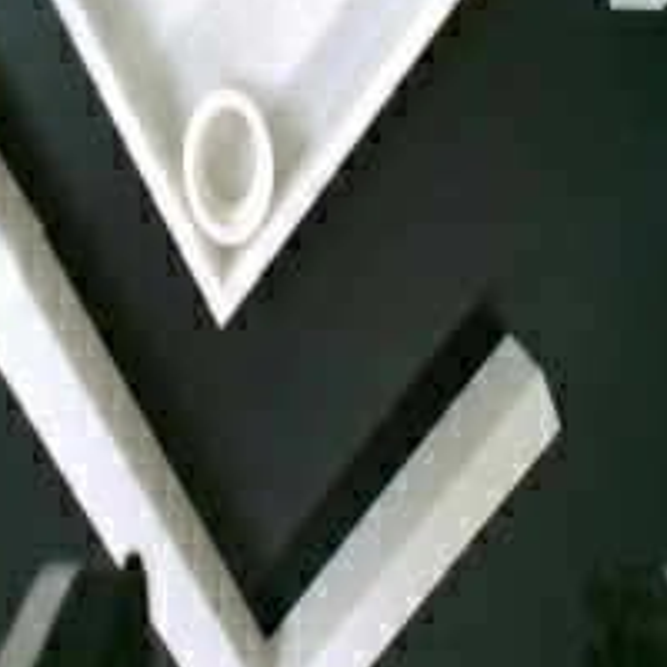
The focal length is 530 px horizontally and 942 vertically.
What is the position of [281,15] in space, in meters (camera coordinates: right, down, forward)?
(-0.021, -0.073, 0.215)

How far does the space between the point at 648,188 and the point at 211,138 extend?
0.698ft

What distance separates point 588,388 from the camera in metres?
0.279

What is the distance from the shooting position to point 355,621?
244 millimetres

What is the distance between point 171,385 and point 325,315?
7.1cm

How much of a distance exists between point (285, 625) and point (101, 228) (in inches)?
5.36

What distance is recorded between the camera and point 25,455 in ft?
0.753

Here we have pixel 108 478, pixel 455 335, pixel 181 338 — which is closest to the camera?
pixel 108 478

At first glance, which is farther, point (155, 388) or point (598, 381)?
point (598, 381)

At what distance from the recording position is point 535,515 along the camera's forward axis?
0.287m

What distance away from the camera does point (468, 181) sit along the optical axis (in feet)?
0.803

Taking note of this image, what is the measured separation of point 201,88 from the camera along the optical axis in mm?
214

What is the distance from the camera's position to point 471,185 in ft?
0.805

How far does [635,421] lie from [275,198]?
21.0cm

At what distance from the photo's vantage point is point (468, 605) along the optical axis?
11.42 inches

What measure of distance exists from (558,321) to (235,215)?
166mm

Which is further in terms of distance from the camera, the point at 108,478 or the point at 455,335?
the point at 455,335

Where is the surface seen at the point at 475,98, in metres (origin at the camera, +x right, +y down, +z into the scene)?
(0.064, -0.060, 0.238)

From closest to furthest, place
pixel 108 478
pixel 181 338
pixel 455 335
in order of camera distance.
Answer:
pixel 108 478 → pixel 181 338 → pixel 455 335

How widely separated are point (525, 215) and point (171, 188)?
163 millimetres

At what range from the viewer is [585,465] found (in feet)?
0.943

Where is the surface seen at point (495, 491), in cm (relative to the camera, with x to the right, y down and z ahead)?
(7.4, 4.1, 24.4)
